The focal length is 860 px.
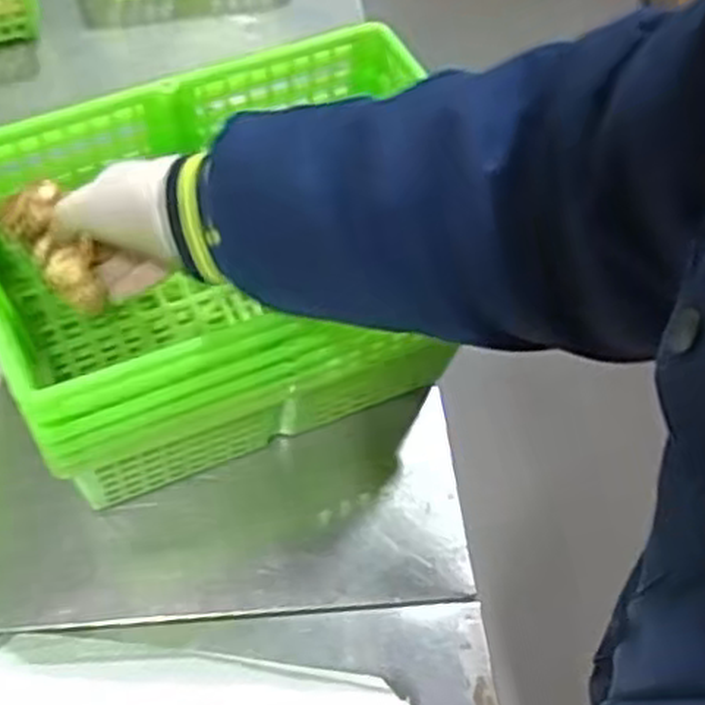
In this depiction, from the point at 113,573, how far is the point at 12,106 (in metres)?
0.511

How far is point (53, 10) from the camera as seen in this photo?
99.9 centimetres

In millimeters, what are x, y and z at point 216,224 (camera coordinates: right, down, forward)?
(-76, -66, 481)

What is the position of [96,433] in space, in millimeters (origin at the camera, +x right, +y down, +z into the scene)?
(-160, 51, 516)

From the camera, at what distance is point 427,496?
2.178 ft

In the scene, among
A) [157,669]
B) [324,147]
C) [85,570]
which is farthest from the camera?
[85,570]

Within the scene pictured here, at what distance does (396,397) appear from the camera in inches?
28.35

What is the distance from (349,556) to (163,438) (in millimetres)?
175

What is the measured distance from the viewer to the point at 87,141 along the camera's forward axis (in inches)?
24.39

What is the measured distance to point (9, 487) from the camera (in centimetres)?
62.3

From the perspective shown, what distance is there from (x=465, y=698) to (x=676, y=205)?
39.5 centimetres

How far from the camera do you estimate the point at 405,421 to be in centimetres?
70.7

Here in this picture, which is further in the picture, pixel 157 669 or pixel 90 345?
pixel 90 345

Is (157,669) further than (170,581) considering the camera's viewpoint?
No

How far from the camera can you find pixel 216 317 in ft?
2.081

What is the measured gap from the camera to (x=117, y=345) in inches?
23.99

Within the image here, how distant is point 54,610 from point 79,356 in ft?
0.598

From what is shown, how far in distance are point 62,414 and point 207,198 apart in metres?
0.146

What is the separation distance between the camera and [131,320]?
0.622 meters

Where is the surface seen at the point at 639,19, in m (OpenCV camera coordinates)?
(0.112, -0.128, 0.384)

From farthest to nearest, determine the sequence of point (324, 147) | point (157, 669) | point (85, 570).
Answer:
point (85, 570) → point (157, 669) → point (324, 147)

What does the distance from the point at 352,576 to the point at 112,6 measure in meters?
0.704

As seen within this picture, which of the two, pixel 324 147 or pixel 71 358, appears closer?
pixel 324 147
